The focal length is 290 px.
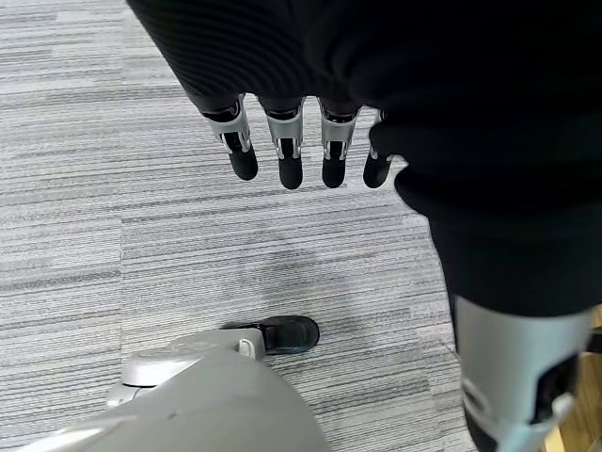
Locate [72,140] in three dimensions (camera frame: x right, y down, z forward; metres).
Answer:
(-0.457, -0.199, 0.573)

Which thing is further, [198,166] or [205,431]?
[198,166]

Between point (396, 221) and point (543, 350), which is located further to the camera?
point (396, 221)

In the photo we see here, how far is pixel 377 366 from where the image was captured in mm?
534

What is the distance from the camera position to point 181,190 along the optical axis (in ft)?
1.880

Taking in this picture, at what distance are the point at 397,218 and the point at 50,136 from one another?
705 mm

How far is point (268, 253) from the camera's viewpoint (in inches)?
22.12

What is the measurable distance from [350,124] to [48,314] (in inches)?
23.81

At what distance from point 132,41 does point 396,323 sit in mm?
815

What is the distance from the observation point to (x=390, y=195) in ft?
2.044

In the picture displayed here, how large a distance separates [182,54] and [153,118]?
634 mm

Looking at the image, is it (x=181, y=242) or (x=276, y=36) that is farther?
(x=181, y=242)

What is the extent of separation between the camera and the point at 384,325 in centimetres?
55.3

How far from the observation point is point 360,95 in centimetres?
6.4

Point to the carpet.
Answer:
[95, 189]

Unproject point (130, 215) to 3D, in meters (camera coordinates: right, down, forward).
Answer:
(-0.332, -0.052, 0.552)

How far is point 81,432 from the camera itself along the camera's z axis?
0.449 ft

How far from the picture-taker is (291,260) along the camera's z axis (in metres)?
0.563
